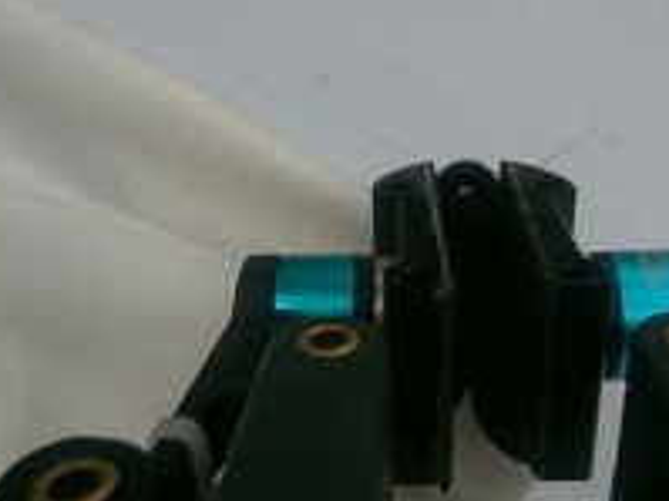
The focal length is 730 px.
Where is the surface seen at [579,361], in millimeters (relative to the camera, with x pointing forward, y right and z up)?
(83, 28, -13)

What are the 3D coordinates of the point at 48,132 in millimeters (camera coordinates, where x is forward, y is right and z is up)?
(211, -79, 33)

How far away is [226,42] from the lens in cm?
23.4

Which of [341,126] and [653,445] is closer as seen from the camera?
[653,445]

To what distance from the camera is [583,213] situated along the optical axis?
0.183m

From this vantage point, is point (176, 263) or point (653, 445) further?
point (176, 263)

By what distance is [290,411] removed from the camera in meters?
0.064

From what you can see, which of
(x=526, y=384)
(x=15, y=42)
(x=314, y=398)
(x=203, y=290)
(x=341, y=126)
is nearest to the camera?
(x=314, y=398)

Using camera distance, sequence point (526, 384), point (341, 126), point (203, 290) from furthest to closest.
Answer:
point (341, 126), point (203, 290), point (526, 384)

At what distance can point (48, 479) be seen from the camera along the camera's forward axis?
0.061 m

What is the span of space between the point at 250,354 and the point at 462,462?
7.0 centimetres

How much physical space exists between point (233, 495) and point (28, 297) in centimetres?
13.6

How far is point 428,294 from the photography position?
82 millimetres

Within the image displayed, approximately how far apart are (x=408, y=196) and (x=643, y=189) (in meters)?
0.108

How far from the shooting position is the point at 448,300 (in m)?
0.082

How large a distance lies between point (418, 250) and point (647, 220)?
0.374ft

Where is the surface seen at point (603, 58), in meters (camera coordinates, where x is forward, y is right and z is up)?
(0.220, 0.084, 0.060)

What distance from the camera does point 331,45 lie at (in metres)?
0.230

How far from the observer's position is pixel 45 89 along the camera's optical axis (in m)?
0.224

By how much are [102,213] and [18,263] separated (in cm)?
2.3

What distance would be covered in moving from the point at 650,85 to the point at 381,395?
0.182m

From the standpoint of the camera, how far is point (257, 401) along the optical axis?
6.6cm
